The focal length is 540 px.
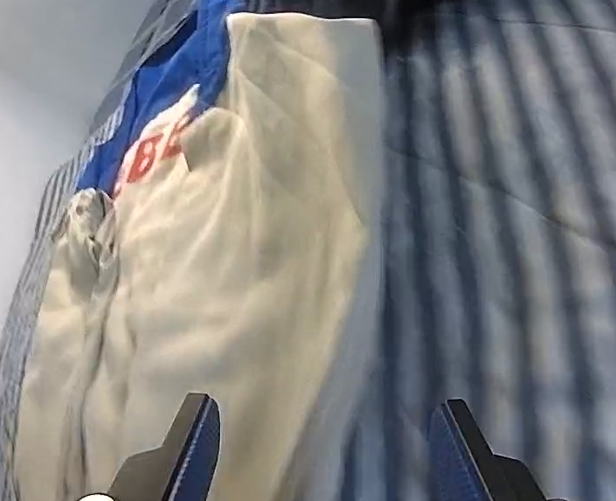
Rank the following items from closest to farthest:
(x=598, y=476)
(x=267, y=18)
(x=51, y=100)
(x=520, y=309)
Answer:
(x=598, y=476) → (x=520, y=309) → (x=267, y=18) → (x=51, y=100)

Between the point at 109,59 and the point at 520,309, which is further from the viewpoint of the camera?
the point at 109,59

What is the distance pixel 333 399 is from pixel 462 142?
0.14 m

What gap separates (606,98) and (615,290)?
0.09 meters

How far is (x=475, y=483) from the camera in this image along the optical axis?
0.287ft

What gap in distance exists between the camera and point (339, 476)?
0.22 meters

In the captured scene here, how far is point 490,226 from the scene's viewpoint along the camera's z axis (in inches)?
8.77

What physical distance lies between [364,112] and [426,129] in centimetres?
3.5

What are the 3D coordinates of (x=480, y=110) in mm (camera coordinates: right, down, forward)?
(87, -71, 256)

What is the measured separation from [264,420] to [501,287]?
13.1 cm

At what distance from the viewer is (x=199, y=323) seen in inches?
12.99

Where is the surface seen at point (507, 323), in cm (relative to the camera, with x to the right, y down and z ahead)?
(7.7, 2.8, 19.7)

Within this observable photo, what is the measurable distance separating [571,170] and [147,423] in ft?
0.94

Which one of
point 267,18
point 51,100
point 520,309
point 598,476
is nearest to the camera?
point 598,476

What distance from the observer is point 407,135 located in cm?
28.9

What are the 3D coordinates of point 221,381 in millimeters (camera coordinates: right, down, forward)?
(-48, 73, 291)

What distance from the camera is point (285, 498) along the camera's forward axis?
0.736ft

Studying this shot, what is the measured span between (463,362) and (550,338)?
3.7 centimetres

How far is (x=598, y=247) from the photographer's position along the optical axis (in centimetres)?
18.1

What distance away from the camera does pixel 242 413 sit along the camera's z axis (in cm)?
27.0

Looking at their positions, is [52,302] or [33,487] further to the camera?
[52,302]

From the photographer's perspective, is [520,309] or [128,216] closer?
[520,309]

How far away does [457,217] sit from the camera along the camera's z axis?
0.24 metres
